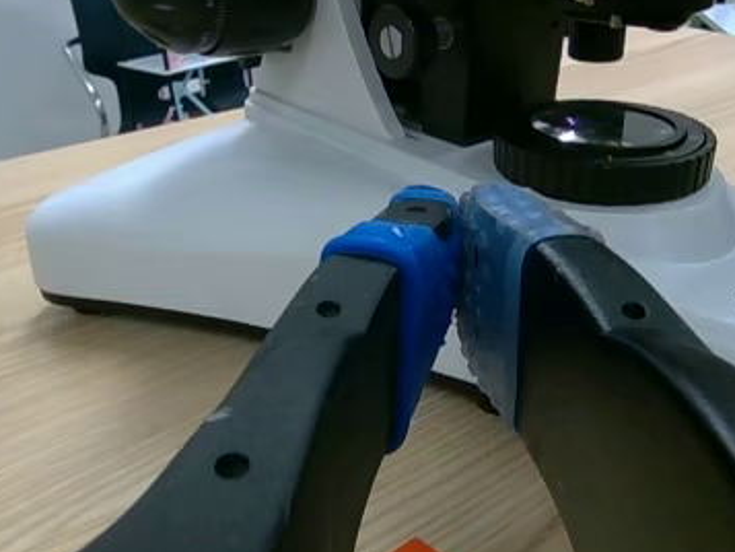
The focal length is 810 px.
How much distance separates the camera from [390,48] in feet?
0.830

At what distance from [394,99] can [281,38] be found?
4.5 centimetres

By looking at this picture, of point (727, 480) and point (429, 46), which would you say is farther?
point (429, 46)

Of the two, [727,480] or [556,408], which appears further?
[556,408]

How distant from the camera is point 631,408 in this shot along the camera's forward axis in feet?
0.279

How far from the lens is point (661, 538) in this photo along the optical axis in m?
0.082

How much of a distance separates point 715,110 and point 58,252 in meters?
0.434

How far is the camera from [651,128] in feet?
0.774

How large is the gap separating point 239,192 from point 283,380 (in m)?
0.203

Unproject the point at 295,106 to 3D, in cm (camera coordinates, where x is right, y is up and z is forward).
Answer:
(-2.7, 6.4, 30.4)

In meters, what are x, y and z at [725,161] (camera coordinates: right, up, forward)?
(0.203, 0.065, 0.449)

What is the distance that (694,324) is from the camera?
199 millimetres

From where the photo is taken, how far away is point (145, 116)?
4.238 ft

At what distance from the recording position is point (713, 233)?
8.65 inches

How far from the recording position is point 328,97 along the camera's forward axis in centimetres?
28.5

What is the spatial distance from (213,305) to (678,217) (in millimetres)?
155

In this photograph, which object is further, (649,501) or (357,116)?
(357,116)
